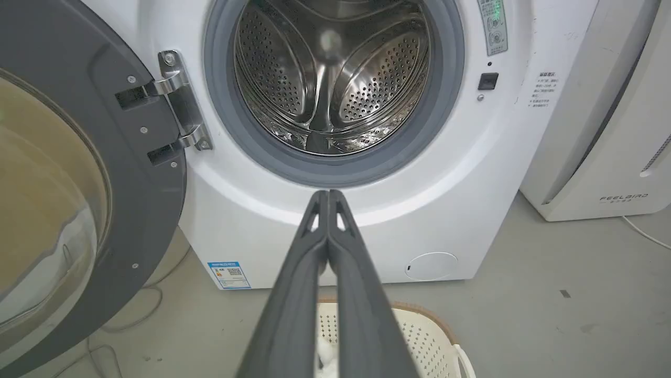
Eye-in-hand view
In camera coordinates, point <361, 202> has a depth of 46.9 cm.
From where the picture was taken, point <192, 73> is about 33.5 cm away.
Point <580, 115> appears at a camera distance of 59.3 cm.
